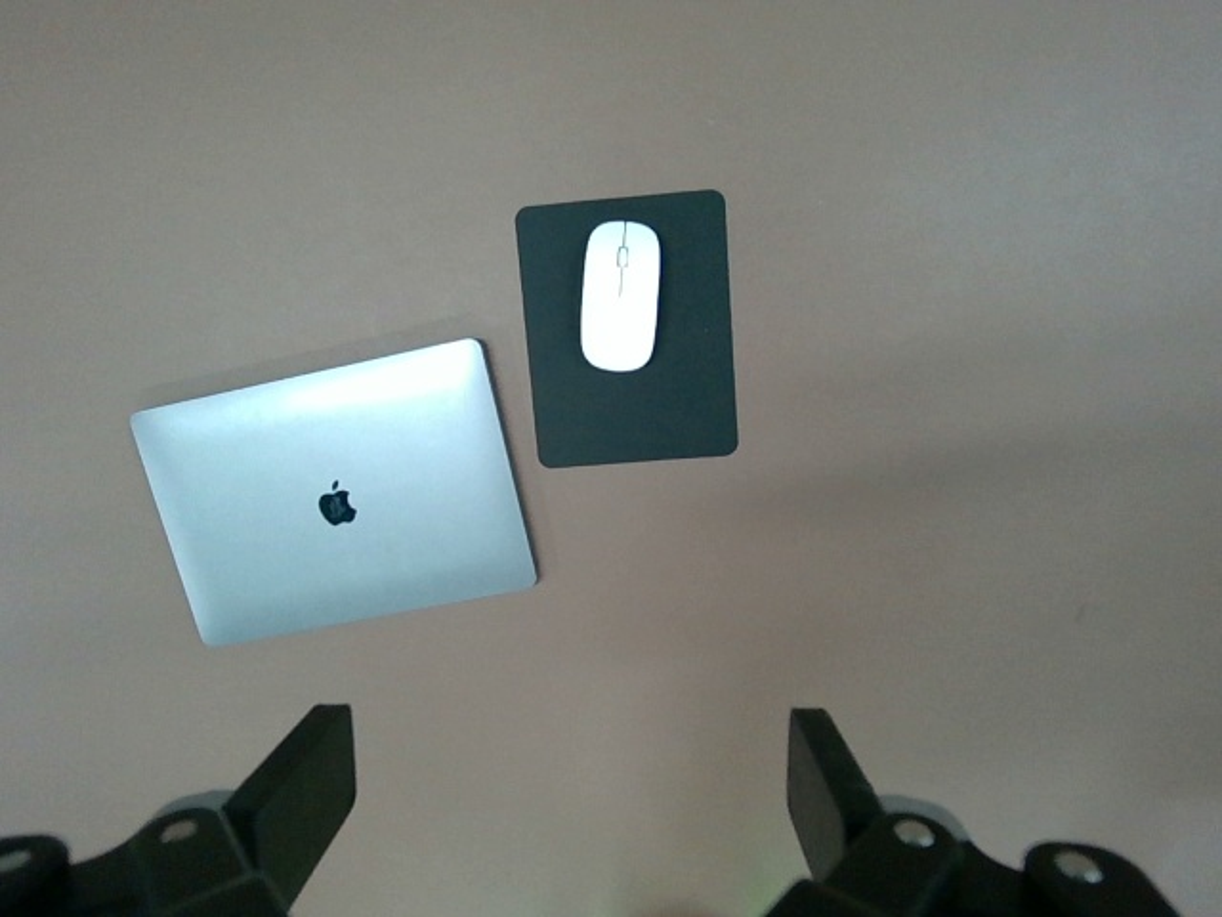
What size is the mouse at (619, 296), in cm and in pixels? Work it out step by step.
Actual size ≈ 11.4 cm
Edges: (614, 371), (625, 221)
Size in pixels = √((625 − 614)² + (371 − 221)²) = 150 px
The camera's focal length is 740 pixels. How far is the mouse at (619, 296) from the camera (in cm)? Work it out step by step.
Depth = focal length × actual size / size in pixels = 740 × 11.4 / 150 = 56.2 cm
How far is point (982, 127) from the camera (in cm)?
55.9
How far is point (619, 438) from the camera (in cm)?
61.0
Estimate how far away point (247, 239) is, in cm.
59.0
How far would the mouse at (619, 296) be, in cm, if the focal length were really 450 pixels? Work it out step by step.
Depth = focal length × actual size / size in pixels = 450 × 11.4 / 150 = 34.2 cm
